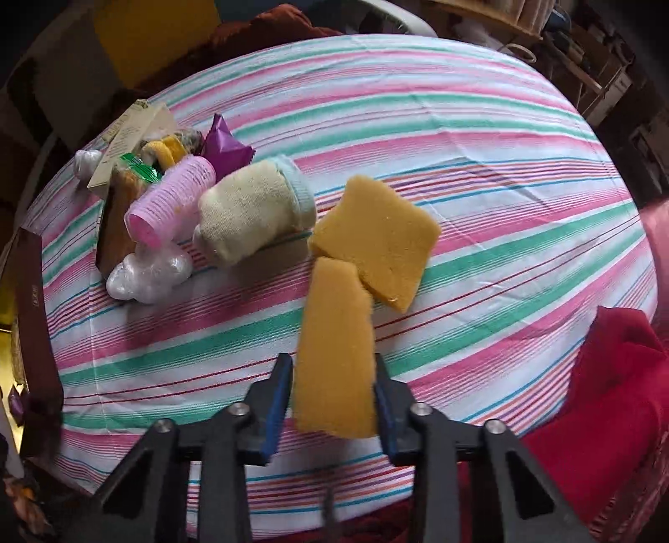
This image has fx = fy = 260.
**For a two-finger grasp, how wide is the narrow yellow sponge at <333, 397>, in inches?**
~1.2 in

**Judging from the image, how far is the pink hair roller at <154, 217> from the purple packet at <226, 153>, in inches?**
~2.6 in

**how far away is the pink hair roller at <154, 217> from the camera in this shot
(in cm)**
~12.1 cm

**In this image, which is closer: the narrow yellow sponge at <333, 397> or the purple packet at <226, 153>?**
The narrow yellow sponge

